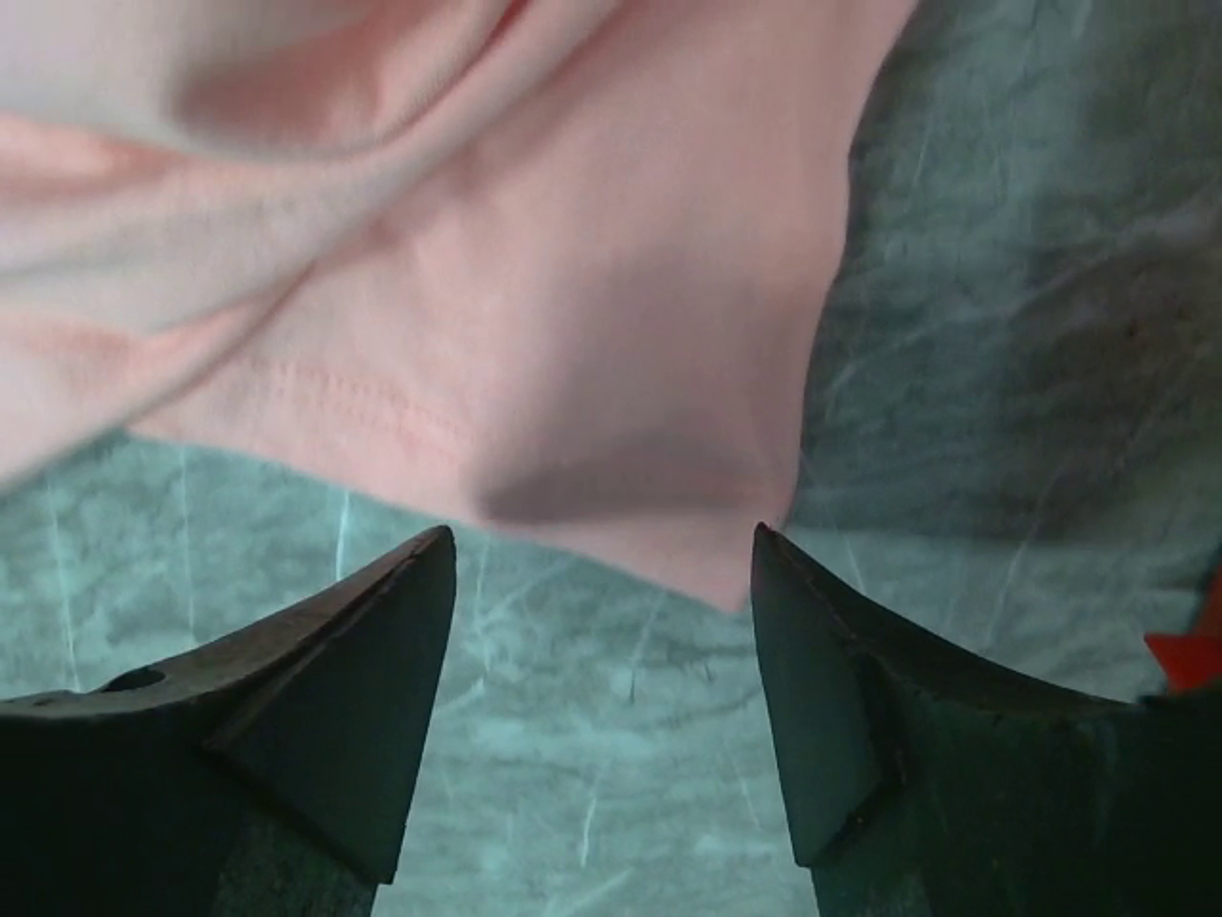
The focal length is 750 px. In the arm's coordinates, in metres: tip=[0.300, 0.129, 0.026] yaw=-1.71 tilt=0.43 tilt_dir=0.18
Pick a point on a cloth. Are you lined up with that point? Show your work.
Cloth: pixel (482, 262)
Going straight down, the gripper lands at: (611, 509)
Error right in the image ≈ -0.023 m
Error up in the image ≈ 0.052 m
Image right, in the arm's axes = (cos(yaw), sin(yaw)) = (cos(-1.71), sin(-1.71)) = (-0.139, -0.990)
Image up, in the arm's axes = (-sin(yaw), cos(yaw)) = (0.990, -0.139)
Move = error right * image right + error up * image up = -0.023 * (-0.139, -0.990) + 0.052 * (0.990, -0.139) = (0.055, 0.016) m
New position = tip + move = (0.300, 0.129) + (0.055, 0.016) = (0.355, 0.145) m
Distance to move = sqrt(0.055^2 + 0.016^2) = 0.057 m
Lined up (within 0.02 m)? 0.057 >= 0.02, so no
